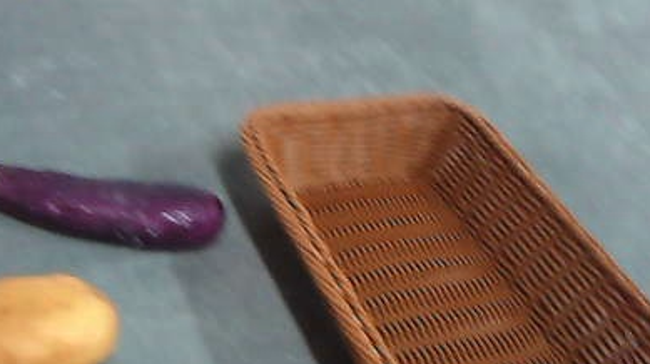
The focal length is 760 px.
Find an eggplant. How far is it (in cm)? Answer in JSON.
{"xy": [121, 211], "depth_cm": 45.7}
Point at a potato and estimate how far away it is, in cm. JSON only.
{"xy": [14, 339], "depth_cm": 34.9}
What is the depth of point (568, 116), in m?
0.73
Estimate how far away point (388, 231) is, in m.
0.54
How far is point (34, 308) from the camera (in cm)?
36.1
